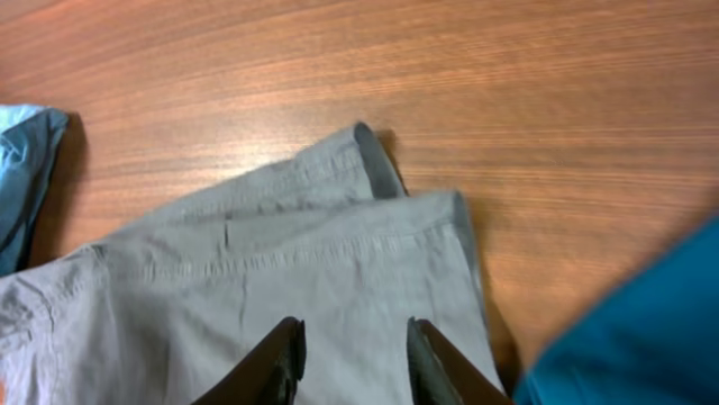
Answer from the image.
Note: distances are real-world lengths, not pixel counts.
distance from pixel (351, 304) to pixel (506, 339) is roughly 9.9cm
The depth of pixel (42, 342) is 37.7cm.
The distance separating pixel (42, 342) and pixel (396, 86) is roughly 44.0cm.
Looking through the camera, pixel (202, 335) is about 29.8cm away.
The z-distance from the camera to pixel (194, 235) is 31.4cm.
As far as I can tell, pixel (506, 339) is 21.0cm from the camera.
